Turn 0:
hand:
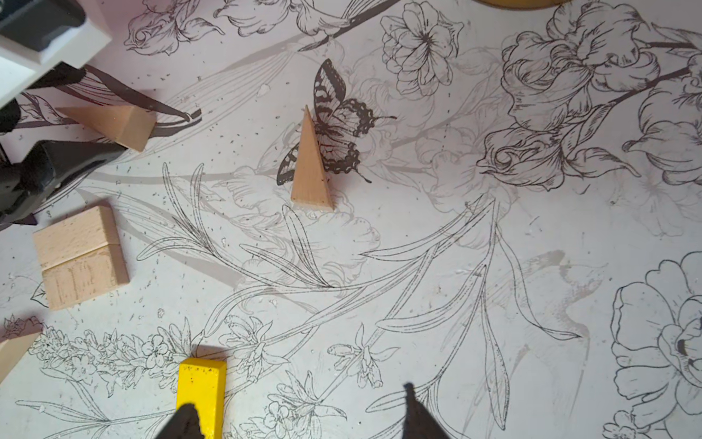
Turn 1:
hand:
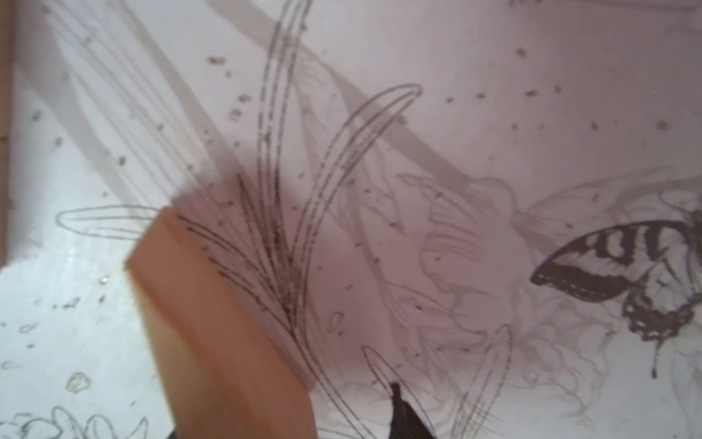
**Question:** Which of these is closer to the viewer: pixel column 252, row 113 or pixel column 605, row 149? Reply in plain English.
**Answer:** The closer one is pixel column 252, row 113.

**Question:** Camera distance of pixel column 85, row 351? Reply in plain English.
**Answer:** It's roughly 8.2 cm from the lens.

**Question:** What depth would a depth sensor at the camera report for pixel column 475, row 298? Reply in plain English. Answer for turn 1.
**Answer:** Pixel column 475, row 298 sits about 10.6 cm away.

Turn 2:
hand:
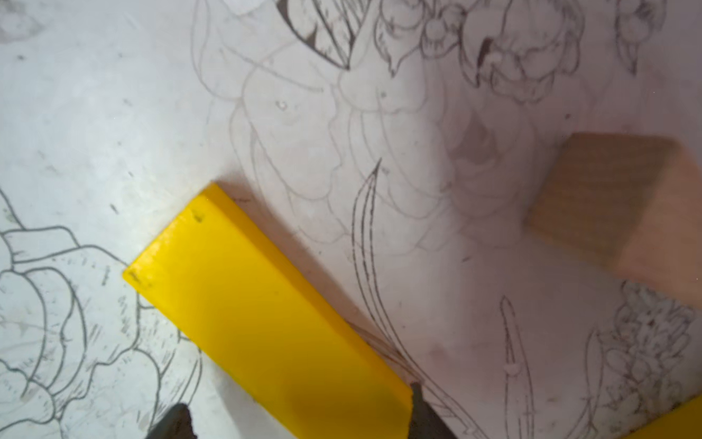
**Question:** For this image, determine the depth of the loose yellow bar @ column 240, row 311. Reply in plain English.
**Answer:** Roughly 8.7 cm.

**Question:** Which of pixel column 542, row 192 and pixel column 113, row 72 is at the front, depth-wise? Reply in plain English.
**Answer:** It's pixel column 113, row 72.

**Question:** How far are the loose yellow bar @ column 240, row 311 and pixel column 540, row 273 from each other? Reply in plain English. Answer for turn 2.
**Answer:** Around 9.0 cm, point to point.

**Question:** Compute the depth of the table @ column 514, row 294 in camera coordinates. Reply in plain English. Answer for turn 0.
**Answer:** Its depth is about 24.7 cm.

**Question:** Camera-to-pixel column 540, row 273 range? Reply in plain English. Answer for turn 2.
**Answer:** Looks like 11.7 cm.

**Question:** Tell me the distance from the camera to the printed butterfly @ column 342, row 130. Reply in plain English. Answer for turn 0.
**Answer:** It's about 25.8 cm away.

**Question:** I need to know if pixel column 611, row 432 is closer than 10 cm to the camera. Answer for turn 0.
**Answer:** no

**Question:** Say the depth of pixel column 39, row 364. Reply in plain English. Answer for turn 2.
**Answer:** Around 9.5 cm.

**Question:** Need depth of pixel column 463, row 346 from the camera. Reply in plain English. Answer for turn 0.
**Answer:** Somewhere near 24.5 cm.

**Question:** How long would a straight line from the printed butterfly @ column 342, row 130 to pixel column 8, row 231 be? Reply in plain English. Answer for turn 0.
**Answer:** Around 28.4 cm, point to point.

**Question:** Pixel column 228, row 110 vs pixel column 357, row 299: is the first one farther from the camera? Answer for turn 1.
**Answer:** no

